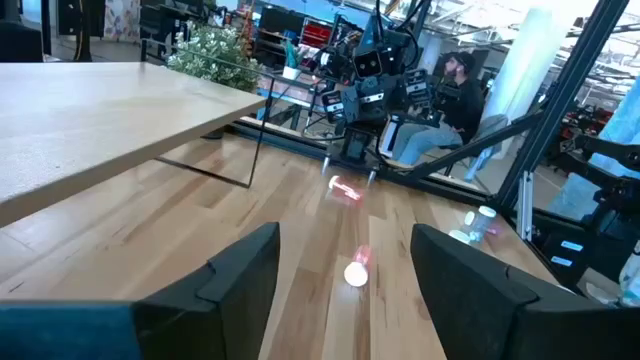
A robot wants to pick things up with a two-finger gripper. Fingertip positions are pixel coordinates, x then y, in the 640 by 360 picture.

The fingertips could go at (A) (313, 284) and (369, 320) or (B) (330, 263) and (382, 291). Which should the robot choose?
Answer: B

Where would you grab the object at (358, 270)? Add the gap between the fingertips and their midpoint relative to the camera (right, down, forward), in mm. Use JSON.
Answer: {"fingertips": [[338, 268], [373, 288]], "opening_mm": 47, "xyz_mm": [39, 110, 375]}

